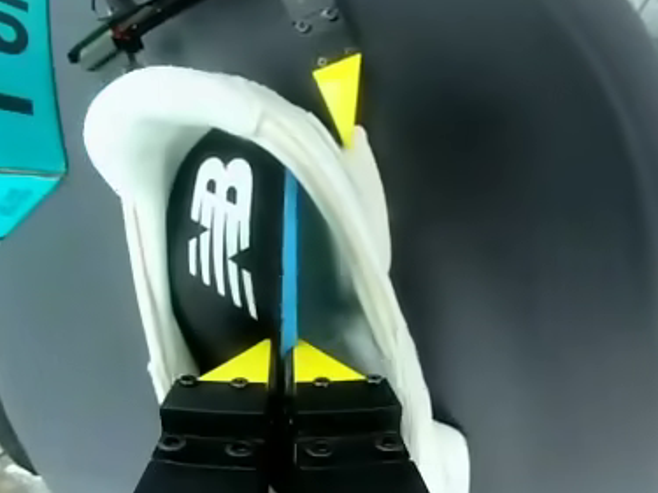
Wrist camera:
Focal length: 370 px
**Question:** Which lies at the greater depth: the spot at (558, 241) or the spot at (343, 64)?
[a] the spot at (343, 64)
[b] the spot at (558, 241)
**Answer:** b

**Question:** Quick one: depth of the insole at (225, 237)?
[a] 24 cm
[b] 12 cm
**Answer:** b

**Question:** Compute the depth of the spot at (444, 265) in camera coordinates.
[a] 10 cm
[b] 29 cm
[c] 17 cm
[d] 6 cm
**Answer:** c

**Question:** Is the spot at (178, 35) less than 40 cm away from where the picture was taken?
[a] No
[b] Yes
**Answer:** b

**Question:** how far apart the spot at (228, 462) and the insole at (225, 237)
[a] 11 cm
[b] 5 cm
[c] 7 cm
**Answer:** c

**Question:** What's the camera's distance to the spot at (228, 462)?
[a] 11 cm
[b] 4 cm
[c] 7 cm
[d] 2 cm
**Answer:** c

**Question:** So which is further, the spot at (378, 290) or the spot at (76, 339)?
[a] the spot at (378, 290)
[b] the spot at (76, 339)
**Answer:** b

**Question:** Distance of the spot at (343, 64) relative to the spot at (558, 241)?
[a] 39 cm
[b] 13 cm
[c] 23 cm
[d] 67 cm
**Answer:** b

